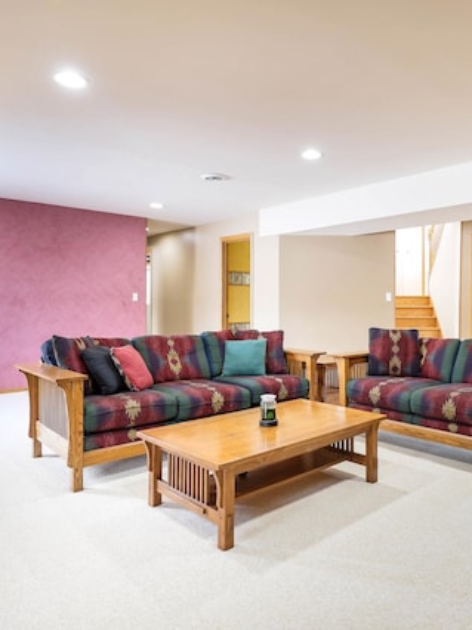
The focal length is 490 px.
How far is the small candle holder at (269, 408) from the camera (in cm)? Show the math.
Edge pixels: (268, 393), (268, 426)
Physical span ≈ 19.2 cm
Span in the image = 426 − 393 = 33 px
Distance = focal length × physical span / span in the image = 490 × 19.2 / 33 = 285.1 cm
